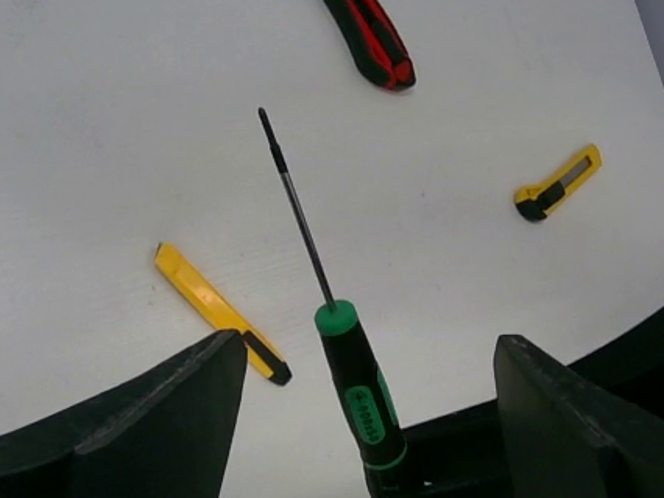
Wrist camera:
Does the yellow utility knife at <175, 266> have to shift right or left so it's in the horizontal middle of the photo?
Answer: right
On the screen, to get to the small screwdriver at <362, 391>, which vertical direction does the yellow utility knife at <175, 266> need to take?
Answer: down
With respect to the yellow utility knife at <175, 266>, is the small screwdriver at <362, 391> on the right or the left as seen in the photo?
Answer: right
